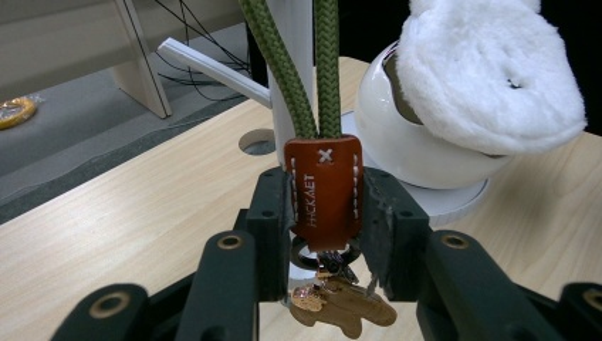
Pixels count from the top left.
- Does pixel <213, 111> fall at a range of less than 92 inches from the camera? Answer yes or no.
- Yes.
- Does the small charm at <341, 306> fall at a range of less than 5 inches from the camera? Answer yes or no.
- Yes.
- Does pixel <375, 94> fall at a range of less than 5 inches from the camera? Answer yes or no.
- No.
- Does pixel <95, 164> fall at a range of less than 20 inches from the camera? Answer yes or no.
- No.
- Does pixel <550, 66> fall at a range of less than 7 inches from the camera? Answer yes or no.
- No.
